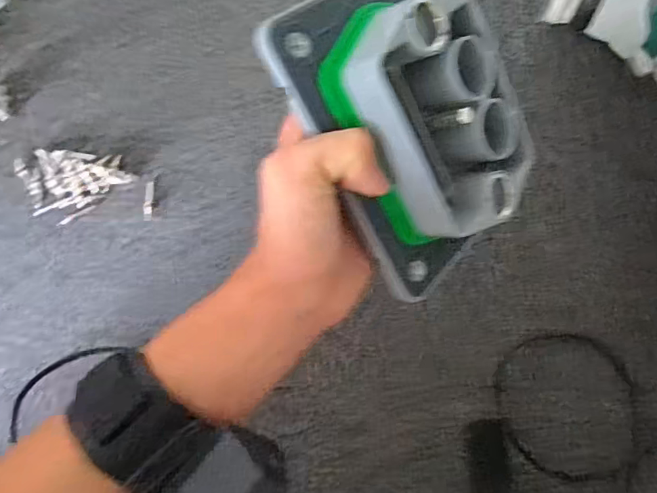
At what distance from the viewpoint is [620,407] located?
0.434 meters

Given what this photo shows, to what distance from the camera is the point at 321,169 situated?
0.214 metres

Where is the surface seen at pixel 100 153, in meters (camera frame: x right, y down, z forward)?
(-0.183, -0.077, 0.439)

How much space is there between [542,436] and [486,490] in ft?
0.213

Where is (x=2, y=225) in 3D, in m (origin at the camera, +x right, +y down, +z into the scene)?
(-0.259, -0.019, 0.449)

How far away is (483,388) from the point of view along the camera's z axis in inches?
17.36

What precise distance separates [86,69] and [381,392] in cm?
36.3

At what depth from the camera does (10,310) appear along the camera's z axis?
0.451 m

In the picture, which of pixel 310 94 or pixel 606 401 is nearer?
pixel 310 94

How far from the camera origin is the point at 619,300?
43.4cm

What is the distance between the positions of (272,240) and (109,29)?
320 millimetres

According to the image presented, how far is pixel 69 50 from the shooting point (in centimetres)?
43.9

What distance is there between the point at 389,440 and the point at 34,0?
465 mm

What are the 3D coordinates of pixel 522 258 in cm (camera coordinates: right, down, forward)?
(17.3, 1.1, 44.2)

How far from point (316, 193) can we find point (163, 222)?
0.259m

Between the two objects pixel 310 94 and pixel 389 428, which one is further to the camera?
pixel 389 428

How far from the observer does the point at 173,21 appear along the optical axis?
1.436 feet

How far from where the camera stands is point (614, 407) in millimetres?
435

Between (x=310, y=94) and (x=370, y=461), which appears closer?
(x=310, y=94)

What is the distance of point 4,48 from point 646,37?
51.4cm

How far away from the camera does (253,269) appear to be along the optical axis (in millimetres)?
239
